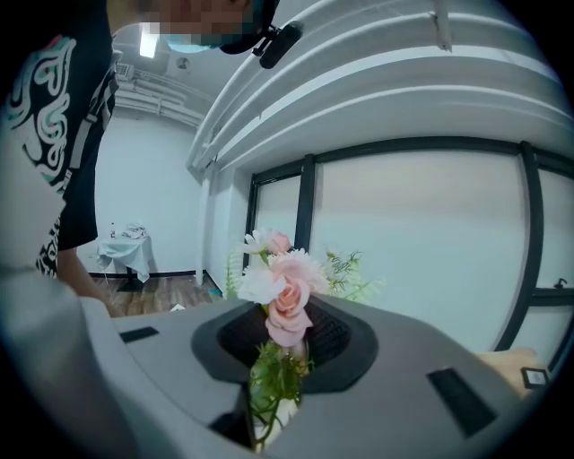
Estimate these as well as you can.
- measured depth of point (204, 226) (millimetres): 1967
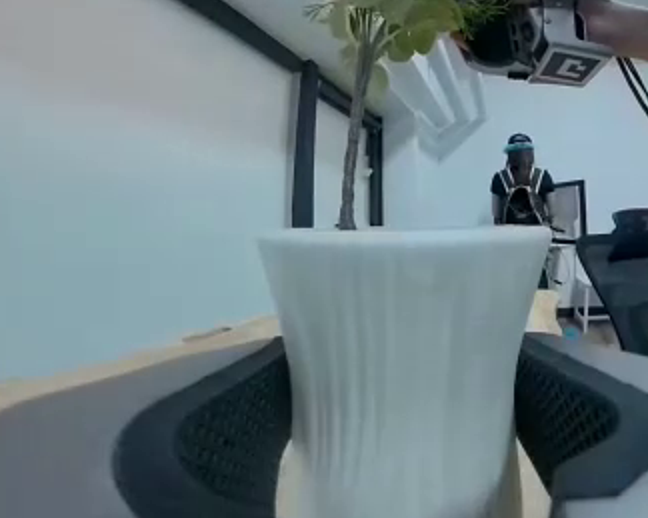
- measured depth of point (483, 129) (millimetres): 2449
